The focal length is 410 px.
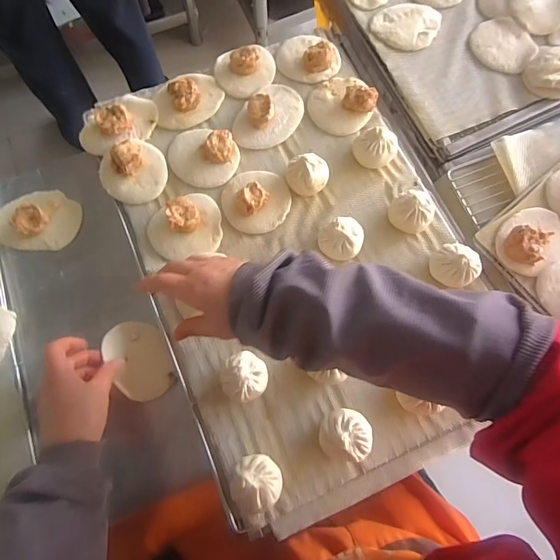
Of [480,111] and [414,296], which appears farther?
[480,111]

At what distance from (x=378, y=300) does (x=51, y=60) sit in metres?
1.12

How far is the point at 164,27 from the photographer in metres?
1.46

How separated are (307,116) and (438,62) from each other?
21.7 cm

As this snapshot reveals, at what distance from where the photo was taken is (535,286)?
1.667ft

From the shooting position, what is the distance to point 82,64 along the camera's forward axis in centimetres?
137.4

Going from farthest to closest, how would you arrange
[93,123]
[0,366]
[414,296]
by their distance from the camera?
[93,123] → [0,366] → [414,296]

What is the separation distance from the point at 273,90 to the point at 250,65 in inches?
1.79

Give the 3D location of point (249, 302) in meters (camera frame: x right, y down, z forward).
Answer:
(-0.025, 0.019, 0.335)

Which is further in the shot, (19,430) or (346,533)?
(19,430)

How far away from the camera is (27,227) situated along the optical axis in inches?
21.41

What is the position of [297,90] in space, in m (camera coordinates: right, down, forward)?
(0.027, -0.288, 0.616)

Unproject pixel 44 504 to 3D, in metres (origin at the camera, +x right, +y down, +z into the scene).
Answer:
(-0.204, 0.195, 0.351)

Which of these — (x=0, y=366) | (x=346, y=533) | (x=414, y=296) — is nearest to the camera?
(x=414, y=296)

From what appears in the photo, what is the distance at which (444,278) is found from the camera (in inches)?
20.08

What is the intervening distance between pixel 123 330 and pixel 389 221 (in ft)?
1.24

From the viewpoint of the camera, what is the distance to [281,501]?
0.45 metres

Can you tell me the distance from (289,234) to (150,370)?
0.26 m

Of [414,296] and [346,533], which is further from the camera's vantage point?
[346,533]

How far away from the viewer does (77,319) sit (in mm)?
531

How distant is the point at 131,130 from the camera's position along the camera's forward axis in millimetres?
562

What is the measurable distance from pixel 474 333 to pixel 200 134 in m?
0.45

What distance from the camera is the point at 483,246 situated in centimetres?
52.5
